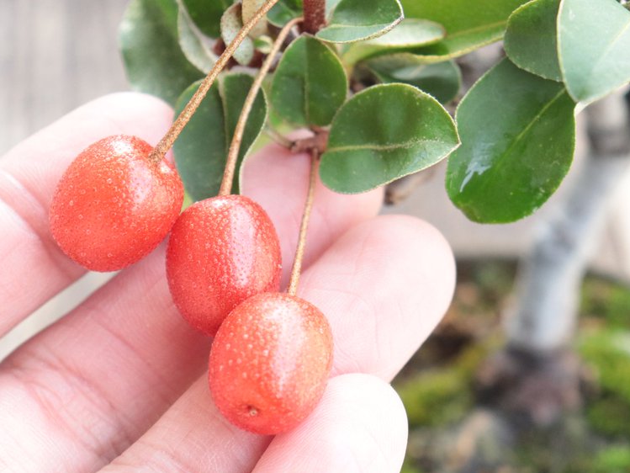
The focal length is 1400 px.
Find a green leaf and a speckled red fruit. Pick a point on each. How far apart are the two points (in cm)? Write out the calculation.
Green leaf: pixel (510, 145), depth ~ 18.7 cm
Speckled red fruit: pixel (270, 363), depth ~ 17.9 cm
Gap in the image plane ~ 4.3 cm
Depth gap = 18.7 - 17.9 = 0.8 cm
Distance = sqrt(gap in the image plane**2 + depth gap**2) = sqrt(4.3**2 + 0.8**2) = 4.4 cm
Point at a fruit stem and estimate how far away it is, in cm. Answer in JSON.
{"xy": [247, 109], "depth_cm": 19.1}
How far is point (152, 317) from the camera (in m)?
0.227
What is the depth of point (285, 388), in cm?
18.0
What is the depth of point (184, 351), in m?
0.227
